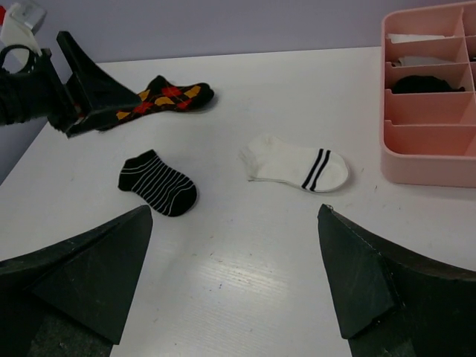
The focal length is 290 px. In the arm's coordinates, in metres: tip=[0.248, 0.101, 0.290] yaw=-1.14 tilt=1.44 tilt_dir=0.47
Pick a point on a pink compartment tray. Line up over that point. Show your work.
Pink compartment tray: pixel (427, 128)
Where the gripper would land: (306, 301)
Error right in the picture ≈ 0.195 m
Error up in the picture ≈ 0.210 m
Picture right, in the arm's axes = (cos(yaw), sin(yaw)) = (cos(-1.14), sin(-1.14)) = (0.418, -0.909)
Picture up, in the arm's axes = (-sin(yaw), cos(yaw)) = (0.909, 0.418)
Move = error right × picture right + error up × picture up = 0.195 × (0.418, -0.909) + 0.210 × (0.909, 0.418) = (0.272, -0.089) m
Goal = tip + move = (0.248, 0.101) + (0.272, -0.089) = (0.520, 0.012) m
Distance to move = √(0.272² + (-0.089)²) = 0.286 m
Lined up already (within 0.02 m)? 0.286 ≥ 0.02, so no
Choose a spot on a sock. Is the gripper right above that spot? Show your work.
Sock: pixel (313, 170)
Where the gripper would land: (306, 301)
Error right in the picture ≈ 0.032 m
Error up in the picture ≈ 0.196 m
Picture right, in the arm's axes = (cos(yaw), sin(yaw)) = (cos(-1.14), sin(-1.14)) = (0.418, -0.909)
Picture up, in the arm's axes = (-sin(yaw), cos(yaw)) = (0.909, 0.418)
Move = error right × picture right + error up × picture up = 0.032 × (0.418, -0.909) + 0.196 × (0.909, 0.418) = (0.192, 0.053) m
Goal = tip + move = (0.248, 0.101) + (0.192, 0.053) = (0.440, 0.154) m
Distance to move = √(0.192² + 0.053²) = 0.199 m
Lined up (within 0.02 m)? 0.199 ≥ 0.02, so no
